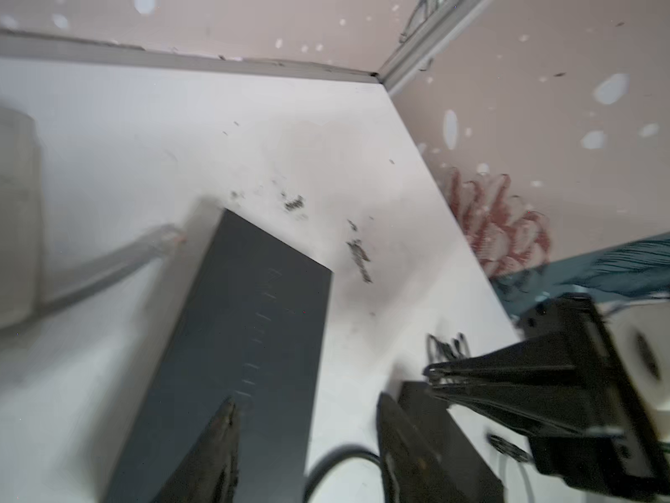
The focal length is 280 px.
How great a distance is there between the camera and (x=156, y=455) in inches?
4.95

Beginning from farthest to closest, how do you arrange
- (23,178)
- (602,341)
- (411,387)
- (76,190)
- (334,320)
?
(411,387) → (334,320) → (602,341) → (76,190) → (23,178)

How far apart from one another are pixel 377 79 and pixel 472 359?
531mm

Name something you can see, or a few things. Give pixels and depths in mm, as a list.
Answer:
- switch (254,326): 180 mm

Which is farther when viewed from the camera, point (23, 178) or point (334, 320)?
point (334, 320)

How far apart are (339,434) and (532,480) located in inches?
13.16

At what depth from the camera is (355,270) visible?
302 millimetres

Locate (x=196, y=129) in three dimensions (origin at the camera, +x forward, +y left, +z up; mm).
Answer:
(225, 117, 96)

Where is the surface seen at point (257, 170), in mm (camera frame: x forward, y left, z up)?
(257, 73, 71)

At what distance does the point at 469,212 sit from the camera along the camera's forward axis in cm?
58.2

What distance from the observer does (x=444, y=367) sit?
19.4 cm

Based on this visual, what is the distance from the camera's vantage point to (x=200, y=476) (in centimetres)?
6.1

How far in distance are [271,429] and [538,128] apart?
55.3 cm

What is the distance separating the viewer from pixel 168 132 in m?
0.21

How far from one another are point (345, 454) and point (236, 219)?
18.7 centimetres

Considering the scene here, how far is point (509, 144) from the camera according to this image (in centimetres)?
50.8

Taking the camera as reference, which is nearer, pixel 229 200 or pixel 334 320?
pixel 229 200

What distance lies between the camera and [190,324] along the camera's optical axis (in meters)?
0.15
